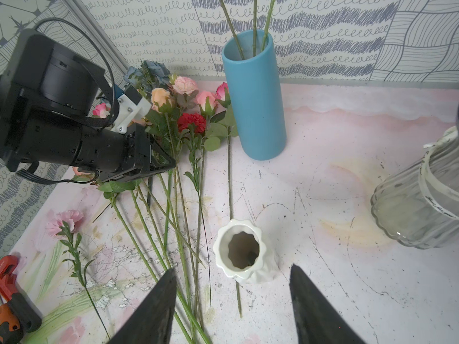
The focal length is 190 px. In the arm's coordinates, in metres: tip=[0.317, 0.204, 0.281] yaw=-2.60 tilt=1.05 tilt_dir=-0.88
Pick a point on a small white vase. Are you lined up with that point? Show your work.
Small white vase: at (251, 271)
Going straight down, the gripper lands at: (271, 293)
Error right in the image ≈ -0.004 m
Error up in the image ≈ 0.011 m
Image right, in the arm's axes = (cos(yaw), sin(yaw)) = (cos(-2.60), sin(-2.60)) = (-0.857, -0.516)
Image up, in the arm's axes = (-sin(yaw), cos(yaw)) = (0.516, -0.857)
Move = error right × image right + error up × image up = -0.004 × (-0.857, -0.516) + 0.011 × (0.516, -0.857) = (0.009, -0.007) m
Target = tip + move = (0.317, 0.204) + (0.009, -0.007) = (0.326, 0.197) m
Length of the move = √(0.009² + (-0.007)²) = 0.011 m
Lined up (within 0.02 m)? 0.011 < 0.02, so yes
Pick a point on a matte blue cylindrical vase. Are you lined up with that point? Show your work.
Matte blue cylindrical vase: at (251, 74)
Going straight down, the gripper lands at: (271, 293)
Error right in the image ≈ 0.012 m, after correcting for the viewing angle (in raw pixels, the point is left of the landing spot)
Error up in the image ≈ 0.228 m
Image right, in the arm's axes = (cos(yaw), sin(yaw)) = (cos(-2.60), sin(-2.60)) = (-0.857, -0.516)
Image up, in the arm's axes = (-sin(yaw), cos(yaw)) = (0.516, -0.857)
Move = error right × image right + error up × image up = 0.012 × (-0.857, -0.516) + 0.228 × (0.516, -0.857) = (0.107, -0.202) m
Target = tip + move = (0.317, 0.204) + (0.107, -0.202) = (0.424, 0.002) m
Length of the move = √(0.107² + (-0.202)²) = 0.229 m
Lined up (within 0.02 m)? 0.229 ≥ 0.02, so no
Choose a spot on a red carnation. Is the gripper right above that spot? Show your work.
Red carnation: at (188, 118)
Going straight down, the gripper lands at: (271, 293)
Error right in the image ≈ -0.154 m
Error up in the image ≈ 0.325 m
Image right, in the arm's axes = (cos(yaw), sin(yaw)) = (cos(-2.60), sin(-2.60)) = (-0.857, -0.516)
Image up, in the arm's axes = (-sin(yaw), cos(yaw)) = (0.516, -0.857)
Move = error right × image right + error up × image up = -0.154 × (-0.857, -0.516) + 0.325 × (0.516, -0.857) = (0.300, -0.199) m
Target = tip + move = (0.317, 0.204) + (0.300, -0.199) = (0.617, 0.005) m
Length of the move = √(0.300² + (-0.199)²) = 0.360 m
Lined up (within 0.02 m)? 0.360 ≥ 0.02, so no
